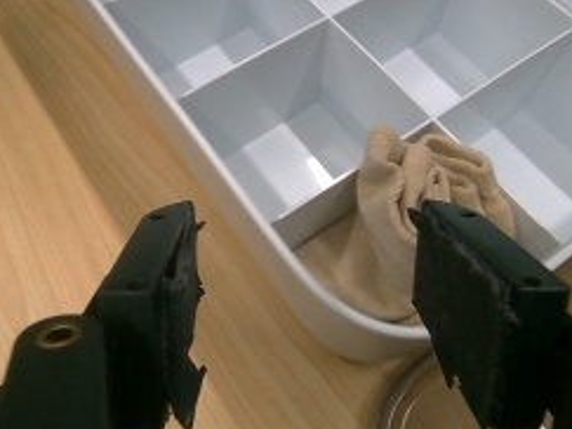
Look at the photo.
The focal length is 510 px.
The estimated depth of the spot at pixel (17, 210) from the camera is 23.3 centimetres.
The depth at the spot at pixel (533, 3) is 22.0 centimetres.
The spot at pixel (97, 279) sits 22.1 centimetres from the camera.
For the spot at pixel (293, 357) versus the spot at pixel (111, 31), closer to the camera is the spot at pixel (111, 31).
Measured from the camera, the spot at pixel (431, 373) sits behind the spot at pixel (88, 342) by 14.3 centimetres.
